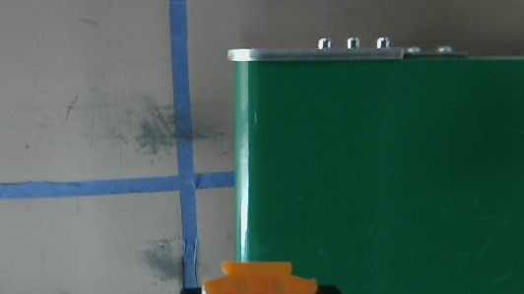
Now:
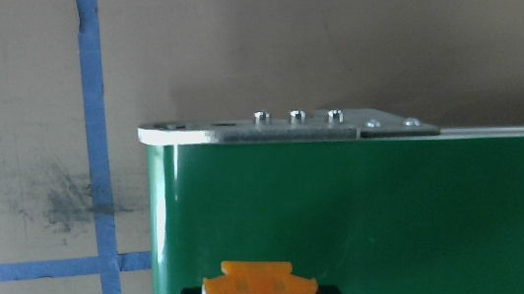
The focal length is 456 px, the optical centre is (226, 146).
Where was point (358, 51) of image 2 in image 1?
[399, 3]
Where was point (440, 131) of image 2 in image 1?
[470, 55]
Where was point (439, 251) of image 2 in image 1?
[468, 154]
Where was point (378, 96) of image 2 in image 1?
[416, 42]
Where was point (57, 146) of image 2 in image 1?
[148, 81]
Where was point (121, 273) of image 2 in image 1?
[197, 191]
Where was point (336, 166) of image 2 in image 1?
[384, 81]
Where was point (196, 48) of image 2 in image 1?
[263, 0]
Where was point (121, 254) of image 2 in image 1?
[197, 174]
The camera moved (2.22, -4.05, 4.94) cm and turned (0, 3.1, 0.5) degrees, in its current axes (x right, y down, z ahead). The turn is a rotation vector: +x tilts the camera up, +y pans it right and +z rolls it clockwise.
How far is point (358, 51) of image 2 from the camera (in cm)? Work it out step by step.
In image 1: (399, 3)
Lens distortion: small
Without the rotation = (399, 3) rotated by (0, -3.1, -0.5) degrees = (370, 4)
Disparity in y = 4 - 51 = -47 px
Pixels from centre = 4 - 146 = -142 px
Depth = (focal length * move down - pixels from centre * move ahead) / disparity = (456 * (-4.05) - (-142) * 4.94) / (-47) = (-1846.8 - (-701.48)) / (-47) = -1145.32 / (-47) = 24.4 cm
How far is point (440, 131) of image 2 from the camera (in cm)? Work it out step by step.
In image 1: (470, 55)
Lens distortion: small
Without the rotation = (470, 55) rotated by (0, -3.1, -0.5) degrees = (438, 55)
Disparity in y = 55 - 131 = -76 px
Pixels from centre = 55 - 146 = -91 px
Depth = (focal length * move down - pixels from centre * move ahead) / disparity = (456 * (-4.05) - (-91) * 4.94) / (-76) = (-1846.8 - (-449.54)) / (-76) = -1397.26 / (-76) = 18.4 cm
